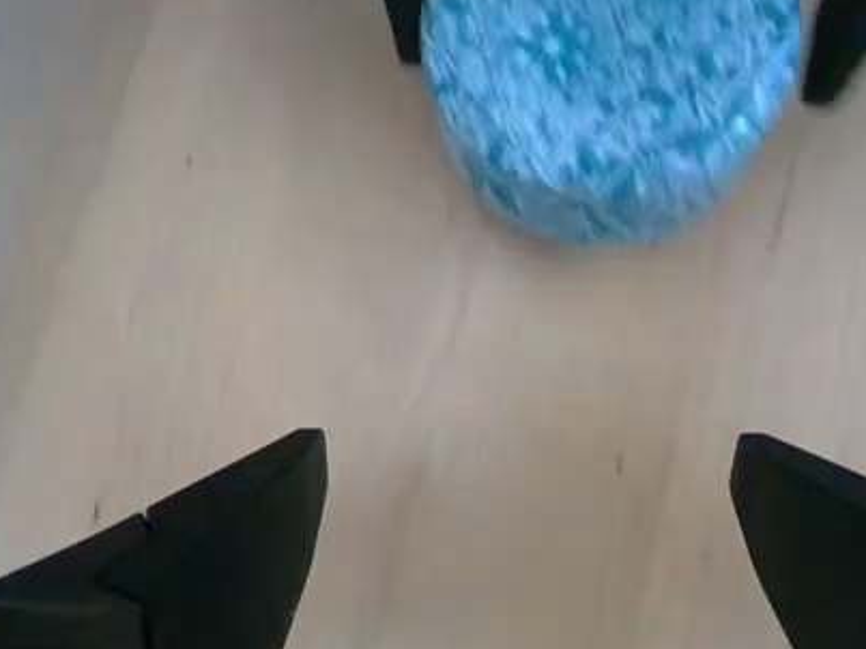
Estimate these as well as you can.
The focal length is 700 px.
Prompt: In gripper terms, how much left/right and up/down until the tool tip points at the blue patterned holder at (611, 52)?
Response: 0.6 inches to the right, then 2.4 inches up

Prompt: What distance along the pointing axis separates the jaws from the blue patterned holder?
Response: About 1.1 inches

